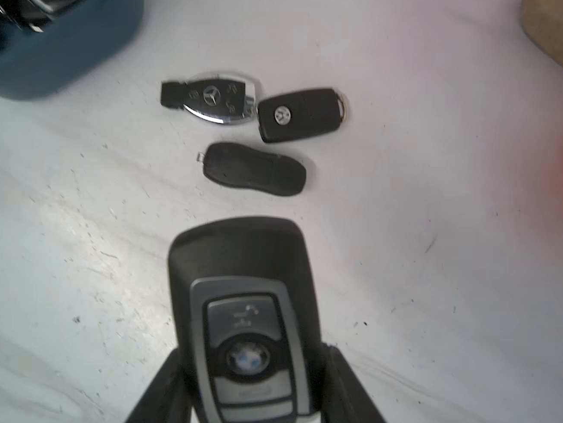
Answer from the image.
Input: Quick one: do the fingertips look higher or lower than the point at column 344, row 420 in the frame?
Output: Higher.
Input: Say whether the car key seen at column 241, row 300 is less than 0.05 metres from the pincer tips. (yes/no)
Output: Yes.
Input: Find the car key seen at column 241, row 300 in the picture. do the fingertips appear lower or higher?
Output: Lower.
